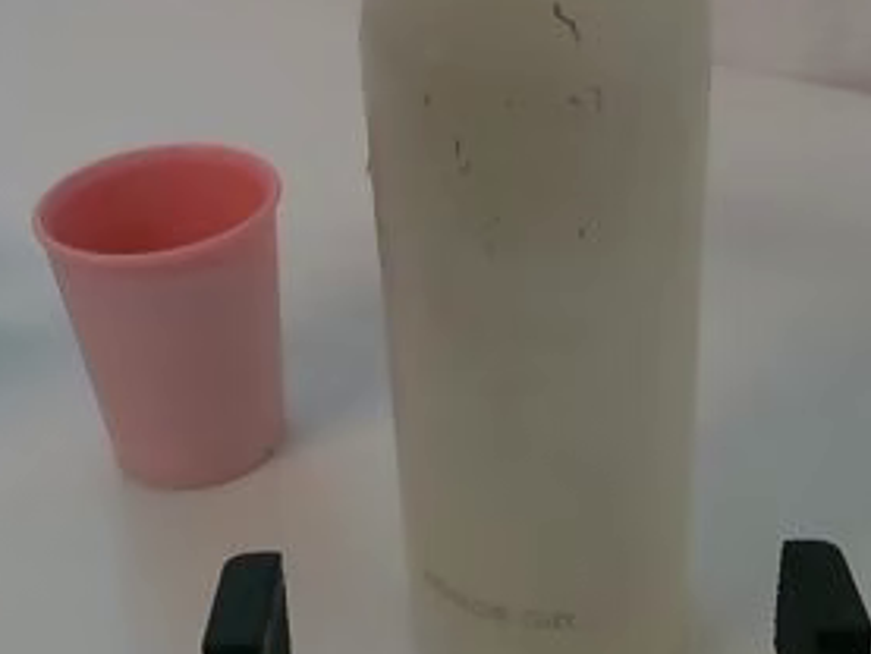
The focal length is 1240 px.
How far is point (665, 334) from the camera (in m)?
0.24
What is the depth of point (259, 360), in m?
0.35
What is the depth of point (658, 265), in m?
0.23
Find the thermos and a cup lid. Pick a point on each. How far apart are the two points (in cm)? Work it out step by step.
Thermos: at (536, 325), depth ≈ 23.2 cm
Cup lid: at (168, 309), depth ≈ 32.4 cm
Offset in the image plane ≈ 9.3 cm
Depth offset = 32.4 - 23.2 = 9.2 cm
Total distance = √(offset in the image plane² + depth offset²) = √(9.3² + 9.2²) = 13.1 cm
